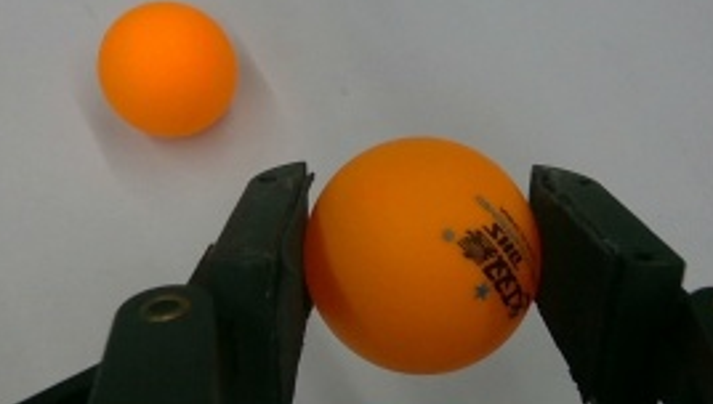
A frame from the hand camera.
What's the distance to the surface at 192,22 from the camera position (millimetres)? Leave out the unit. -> 162
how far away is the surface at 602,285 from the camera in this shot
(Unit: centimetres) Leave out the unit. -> 7.3
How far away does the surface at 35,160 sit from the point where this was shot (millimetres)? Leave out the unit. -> 179
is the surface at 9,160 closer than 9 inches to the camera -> Yes
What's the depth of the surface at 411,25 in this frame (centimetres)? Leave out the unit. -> 21.0
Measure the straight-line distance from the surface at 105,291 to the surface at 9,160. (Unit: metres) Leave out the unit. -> 0.051
